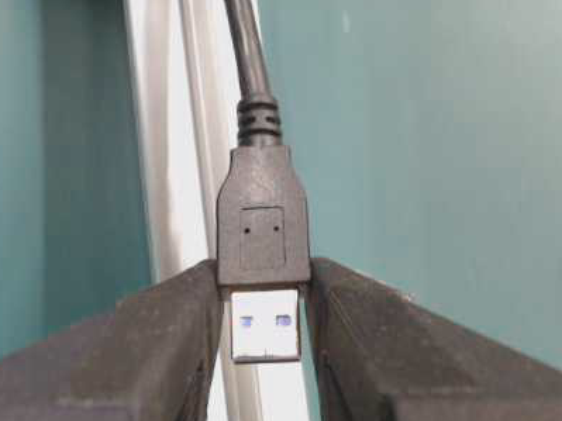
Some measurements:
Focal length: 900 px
I'm wondering how far the spot at column 128, row 258 is from the spot at column 475, row 356. [mm] Digits only.
=> 124
Looking at this photo, what's the depth of the spot at column 457, row 7, in mm? Digits only.
=> 248
Which one is closer up, the spot at column 347, row 245 or the spot at column 389, row 413?
=> spot at column 389, row 413
How far is the spot at column 283, row 285 from me, looking through this camera, in mm? Digits only.
=> 140
Given the spot at column 475, row 356 and the spot at column 302, row 65, return the one farther from the camera.
=> spot at column 302, row 65
